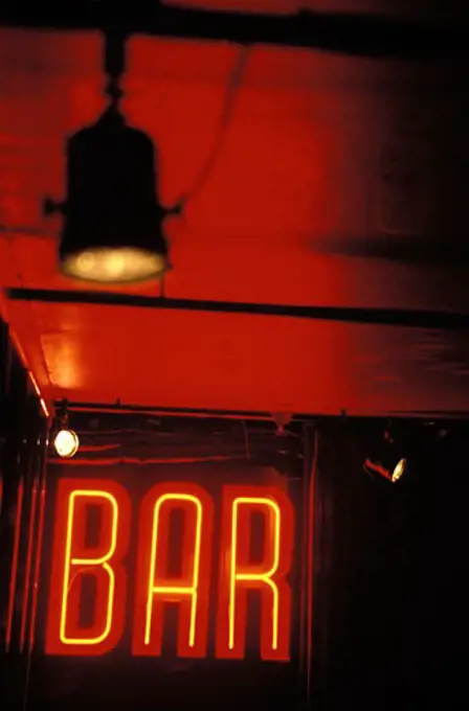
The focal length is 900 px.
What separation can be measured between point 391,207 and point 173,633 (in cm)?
443

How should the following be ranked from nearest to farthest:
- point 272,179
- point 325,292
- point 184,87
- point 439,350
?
point 184,87
point 272,179
point 325,292
point 439,350

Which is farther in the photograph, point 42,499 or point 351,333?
point 42,499

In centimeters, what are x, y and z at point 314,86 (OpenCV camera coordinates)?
(21, -70, 235)

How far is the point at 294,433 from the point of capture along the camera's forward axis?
6.91 metres

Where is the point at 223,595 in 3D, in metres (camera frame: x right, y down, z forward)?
(-0.08, 1.74, 6.55)

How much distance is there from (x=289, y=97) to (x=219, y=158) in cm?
37

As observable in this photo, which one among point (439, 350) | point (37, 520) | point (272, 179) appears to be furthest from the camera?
point (37, 520)

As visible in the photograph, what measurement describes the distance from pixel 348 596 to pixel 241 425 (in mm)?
1490

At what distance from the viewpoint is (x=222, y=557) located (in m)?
6.61

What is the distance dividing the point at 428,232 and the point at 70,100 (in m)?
1.34

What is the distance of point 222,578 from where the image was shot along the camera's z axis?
658 cm

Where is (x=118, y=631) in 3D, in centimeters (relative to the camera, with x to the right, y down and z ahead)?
(-82, 196, 644)

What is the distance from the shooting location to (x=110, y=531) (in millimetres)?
6492

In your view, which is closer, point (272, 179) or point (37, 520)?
point (272, 179)

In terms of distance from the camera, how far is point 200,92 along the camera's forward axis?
7.76 feet

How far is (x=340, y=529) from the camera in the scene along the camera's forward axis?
6.68 m

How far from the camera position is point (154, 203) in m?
2.01

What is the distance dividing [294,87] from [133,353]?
2792mm

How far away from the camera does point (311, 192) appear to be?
2924 mm

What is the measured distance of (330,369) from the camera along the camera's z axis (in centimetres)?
519

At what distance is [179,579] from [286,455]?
1.23m

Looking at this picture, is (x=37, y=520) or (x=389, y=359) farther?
(x=37, y=520)
